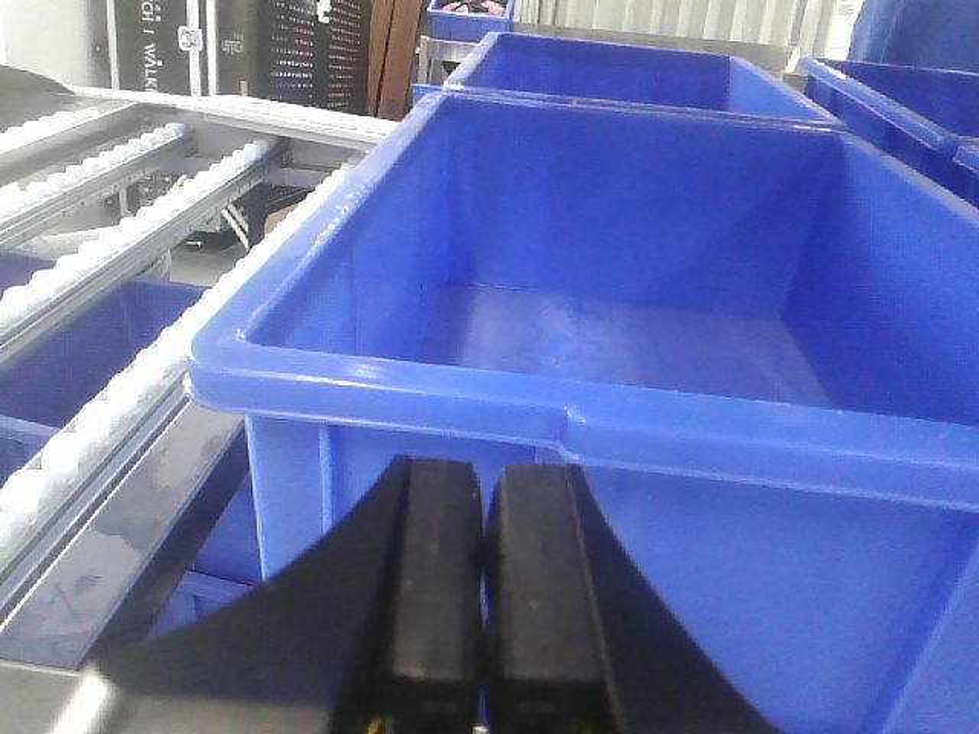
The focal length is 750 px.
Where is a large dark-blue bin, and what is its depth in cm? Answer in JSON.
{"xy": [539, 68], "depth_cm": 97.4}
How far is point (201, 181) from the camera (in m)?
0.955
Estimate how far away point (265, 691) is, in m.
0.061
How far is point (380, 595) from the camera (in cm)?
8.1
